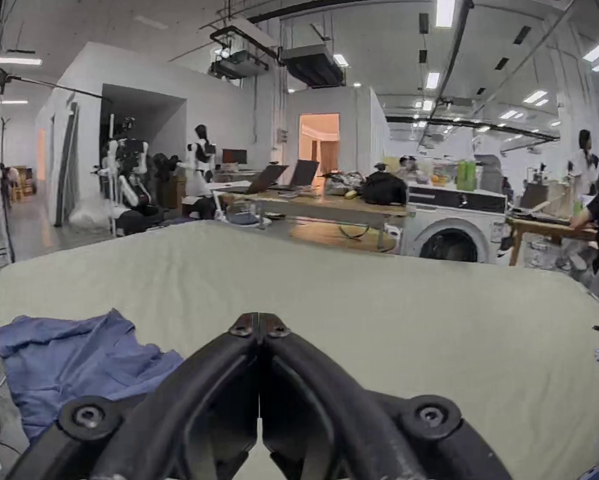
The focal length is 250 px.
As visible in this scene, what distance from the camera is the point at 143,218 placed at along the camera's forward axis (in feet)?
8.013

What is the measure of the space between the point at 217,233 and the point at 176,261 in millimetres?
398

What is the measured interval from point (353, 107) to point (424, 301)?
20.037ft

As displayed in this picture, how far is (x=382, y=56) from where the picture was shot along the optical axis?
20.712 feet

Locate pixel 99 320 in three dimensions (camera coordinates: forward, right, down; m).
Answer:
(0.380, -0.400, 0.184)

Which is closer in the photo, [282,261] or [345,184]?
[282,261]

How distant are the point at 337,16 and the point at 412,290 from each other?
22.951 ft

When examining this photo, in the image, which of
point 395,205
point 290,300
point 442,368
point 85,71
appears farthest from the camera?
point 85,71

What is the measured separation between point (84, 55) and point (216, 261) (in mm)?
4490

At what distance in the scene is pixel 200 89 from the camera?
4.387 m

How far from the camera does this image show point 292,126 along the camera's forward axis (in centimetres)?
615.1

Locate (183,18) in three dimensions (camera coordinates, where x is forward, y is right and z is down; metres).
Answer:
(4.127, -2.818, -5.765)

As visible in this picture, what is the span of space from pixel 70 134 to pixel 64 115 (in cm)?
42.0

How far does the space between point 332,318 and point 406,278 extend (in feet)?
1.208

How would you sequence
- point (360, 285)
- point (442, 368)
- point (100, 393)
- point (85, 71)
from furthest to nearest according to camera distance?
point (85, 71)
point (360, 285)
point (442, 368)
point (100, 393)

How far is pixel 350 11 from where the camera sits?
14.130 feet

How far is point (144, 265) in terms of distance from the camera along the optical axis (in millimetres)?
672

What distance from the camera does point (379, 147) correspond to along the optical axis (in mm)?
6682

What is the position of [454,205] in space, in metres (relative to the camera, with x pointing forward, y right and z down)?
(1.140, 0.817, -0.154)

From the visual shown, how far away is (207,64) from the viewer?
493.0 centimetres

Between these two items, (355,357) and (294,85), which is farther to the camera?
(294,85)

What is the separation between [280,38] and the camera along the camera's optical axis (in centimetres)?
479.1
